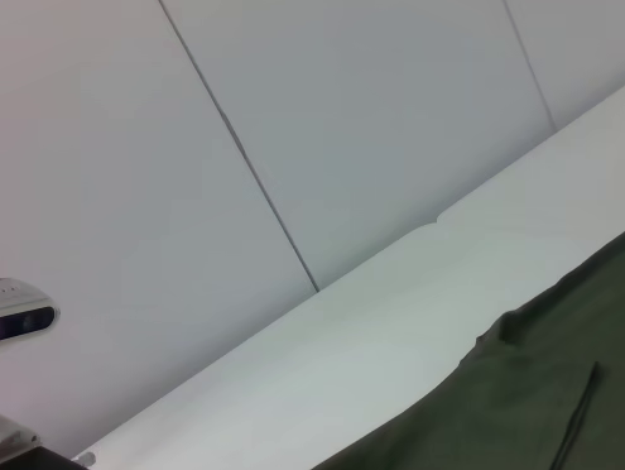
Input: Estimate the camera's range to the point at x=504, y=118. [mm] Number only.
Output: 977
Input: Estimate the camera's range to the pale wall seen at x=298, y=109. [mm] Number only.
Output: 880
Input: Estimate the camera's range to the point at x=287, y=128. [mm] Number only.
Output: 878
